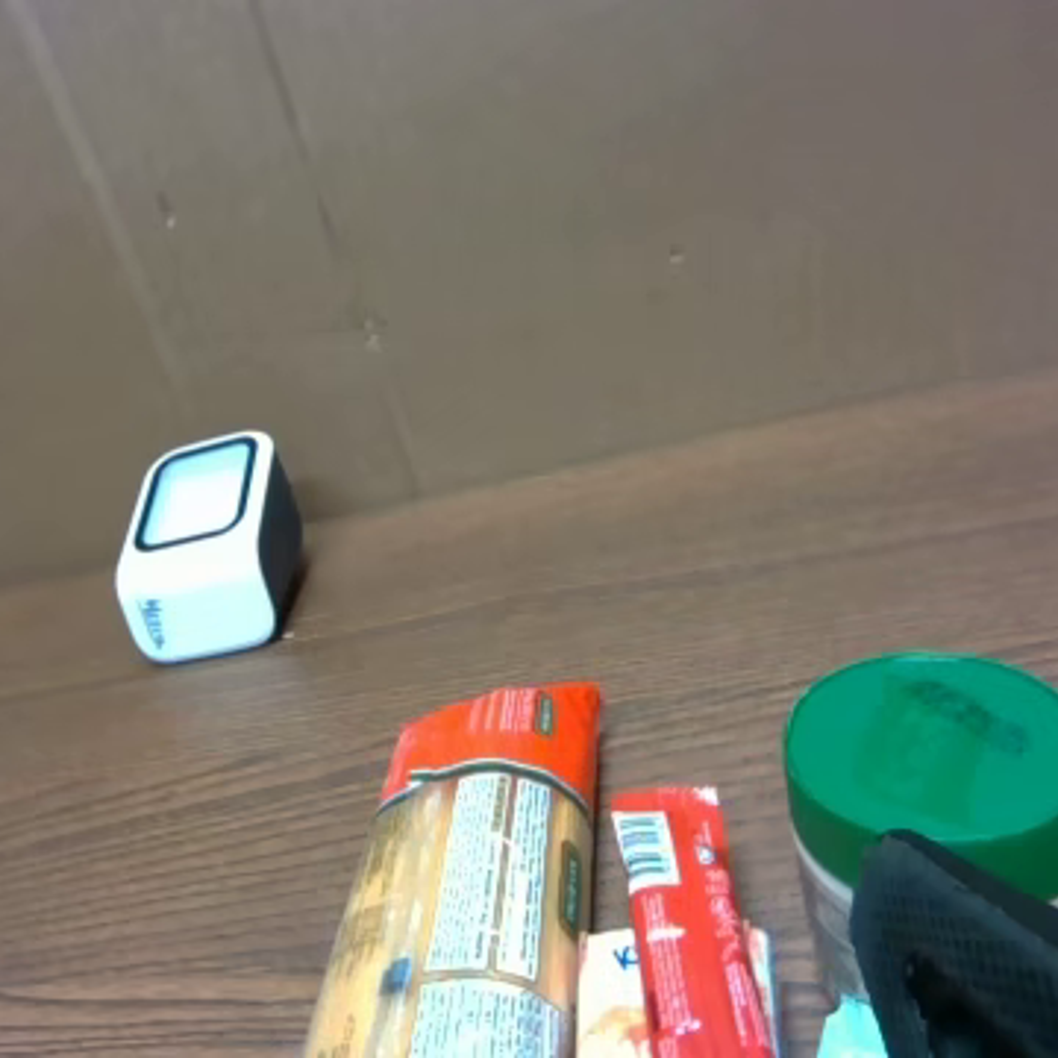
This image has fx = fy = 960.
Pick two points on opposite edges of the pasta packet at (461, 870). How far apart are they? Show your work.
True span ≈ 7.8 cm
Edge pixels: (359, 864), (591, 879)
Span in the image = √((591 - 359)² + (879 - 864)²) = 232 px
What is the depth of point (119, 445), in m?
0.698
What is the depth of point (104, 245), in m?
0.628
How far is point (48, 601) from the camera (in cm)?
70.9
